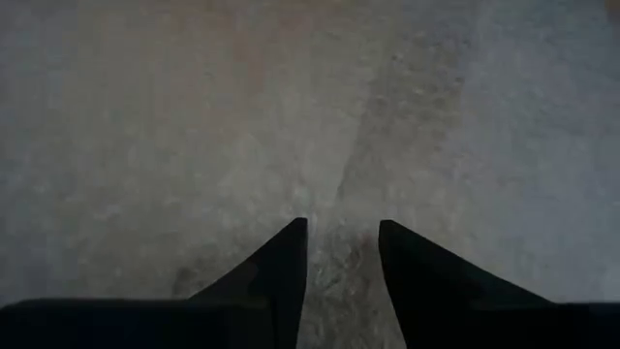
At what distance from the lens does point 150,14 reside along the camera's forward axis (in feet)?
0.439

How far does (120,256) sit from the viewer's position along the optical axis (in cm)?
10.0

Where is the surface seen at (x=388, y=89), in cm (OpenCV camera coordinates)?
(3.7, -4.2, 15.0)

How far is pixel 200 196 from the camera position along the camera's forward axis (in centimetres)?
11.2

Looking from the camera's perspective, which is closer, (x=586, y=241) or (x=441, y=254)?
(x=441, y=254)

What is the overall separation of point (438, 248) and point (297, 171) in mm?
62

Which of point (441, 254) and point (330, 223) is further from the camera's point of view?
point (330, 223)

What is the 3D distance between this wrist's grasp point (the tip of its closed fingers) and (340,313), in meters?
0.028

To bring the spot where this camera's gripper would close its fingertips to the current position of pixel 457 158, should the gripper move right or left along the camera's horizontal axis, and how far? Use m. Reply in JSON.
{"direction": "right", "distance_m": 0.057}

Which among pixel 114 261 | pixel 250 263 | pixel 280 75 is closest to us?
pixel 250 263

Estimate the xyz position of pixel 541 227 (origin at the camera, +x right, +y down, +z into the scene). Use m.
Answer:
(0.105, 0.023, 0.143)

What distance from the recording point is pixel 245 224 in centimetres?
11.2

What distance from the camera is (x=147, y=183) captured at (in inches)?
4.30

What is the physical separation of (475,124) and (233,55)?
0.120 m

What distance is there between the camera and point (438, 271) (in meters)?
0.067

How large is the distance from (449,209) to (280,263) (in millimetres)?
91

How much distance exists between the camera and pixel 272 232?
0.373 feet

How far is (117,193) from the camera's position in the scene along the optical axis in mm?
106

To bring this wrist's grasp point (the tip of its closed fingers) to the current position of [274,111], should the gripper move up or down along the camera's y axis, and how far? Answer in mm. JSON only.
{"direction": "up", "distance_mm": 47}

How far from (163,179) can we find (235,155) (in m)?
0.027

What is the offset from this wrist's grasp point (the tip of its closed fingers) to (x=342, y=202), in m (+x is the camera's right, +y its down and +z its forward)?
(0.002, -0.009, 0.014)

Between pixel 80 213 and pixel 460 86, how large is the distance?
6.88 inches

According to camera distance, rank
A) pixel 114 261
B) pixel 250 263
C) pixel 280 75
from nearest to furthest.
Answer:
pixel 250 263
pixel 114 261
pixel 280 75

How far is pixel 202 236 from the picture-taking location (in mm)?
108

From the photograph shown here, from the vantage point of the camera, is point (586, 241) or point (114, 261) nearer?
point (114, 261)

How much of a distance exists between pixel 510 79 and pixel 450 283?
6.23 inches

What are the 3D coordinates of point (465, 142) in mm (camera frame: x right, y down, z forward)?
(73, -17, 150)
